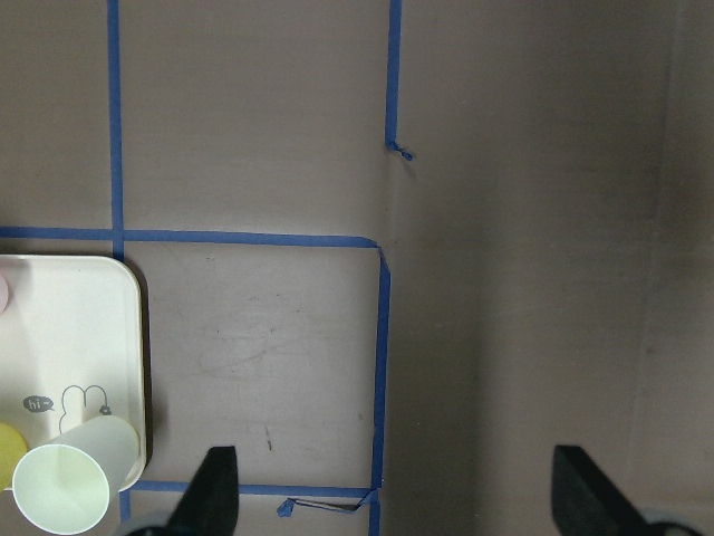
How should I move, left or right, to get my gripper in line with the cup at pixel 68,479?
Left.
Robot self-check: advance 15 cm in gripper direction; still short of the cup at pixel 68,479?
Yes.
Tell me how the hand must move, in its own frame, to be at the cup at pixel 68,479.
Left: 27.2 cm, then down: 16.0 cm, then forward: 27.7 cm.
